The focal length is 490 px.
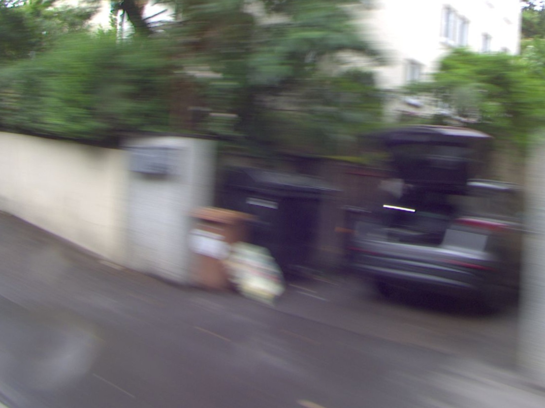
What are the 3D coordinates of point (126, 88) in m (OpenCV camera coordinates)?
(-1.71, -1.33, 6.08)

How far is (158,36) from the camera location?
684 cm

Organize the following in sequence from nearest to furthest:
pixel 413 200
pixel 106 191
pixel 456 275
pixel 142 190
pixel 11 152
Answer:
pixel 456 275 < pixel 142 190 < pixel 106 191 < pixel 413 200 < pixel 11 152

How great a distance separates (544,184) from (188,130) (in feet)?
50.7

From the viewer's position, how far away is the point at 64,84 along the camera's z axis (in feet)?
21.2

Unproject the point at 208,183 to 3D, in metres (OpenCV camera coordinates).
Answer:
(-0.83, -0.28, 6.73)

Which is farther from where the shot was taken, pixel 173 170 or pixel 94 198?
pixel 94 198

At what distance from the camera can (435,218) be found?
6.23 metres

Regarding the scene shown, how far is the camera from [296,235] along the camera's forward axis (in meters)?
6.28

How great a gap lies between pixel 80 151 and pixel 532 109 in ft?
33.1

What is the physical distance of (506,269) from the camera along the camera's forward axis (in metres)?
5.22

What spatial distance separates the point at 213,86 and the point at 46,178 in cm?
352

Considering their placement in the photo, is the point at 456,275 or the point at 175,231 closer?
the point at 456,275

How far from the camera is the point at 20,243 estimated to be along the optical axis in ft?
23.3

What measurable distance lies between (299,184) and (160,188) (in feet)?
5.57

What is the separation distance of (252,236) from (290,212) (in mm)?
541

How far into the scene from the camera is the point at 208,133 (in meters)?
6.26

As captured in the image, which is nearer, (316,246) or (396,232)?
(396,232)

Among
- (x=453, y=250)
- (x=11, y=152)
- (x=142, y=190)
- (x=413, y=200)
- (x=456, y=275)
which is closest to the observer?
(x=456, y=275)

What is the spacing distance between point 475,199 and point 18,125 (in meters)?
7.21

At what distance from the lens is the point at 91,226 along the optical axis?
271 inches

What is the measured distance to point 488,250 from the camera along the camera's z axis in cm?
489

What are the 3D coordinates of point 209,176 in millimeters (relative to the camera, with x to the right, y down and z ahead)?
(-794, -354, 6535)
